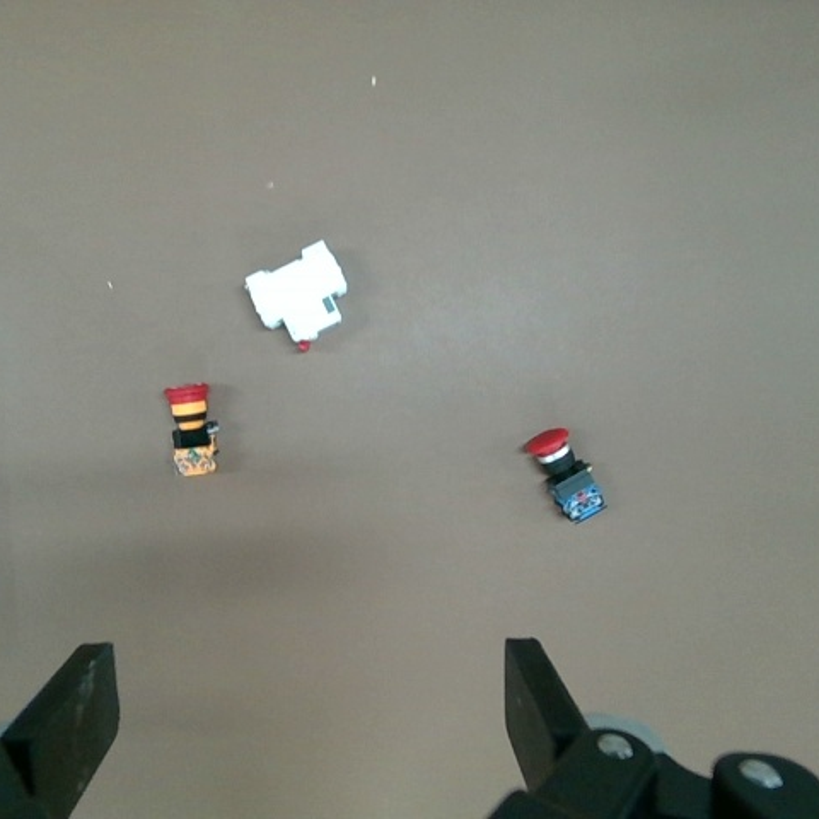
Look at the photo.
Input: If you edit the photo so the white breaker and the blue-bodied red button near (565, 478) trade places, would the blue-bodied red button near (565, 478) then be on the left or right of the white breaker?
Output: left
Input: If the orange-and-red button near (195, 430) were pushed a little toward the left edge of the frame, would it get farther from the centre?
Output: yes
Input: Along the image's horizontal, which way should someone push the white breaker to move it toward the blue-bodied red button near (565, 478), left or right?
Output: right
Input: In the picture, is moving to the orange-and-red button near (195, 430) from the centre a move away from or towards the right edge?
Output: away from
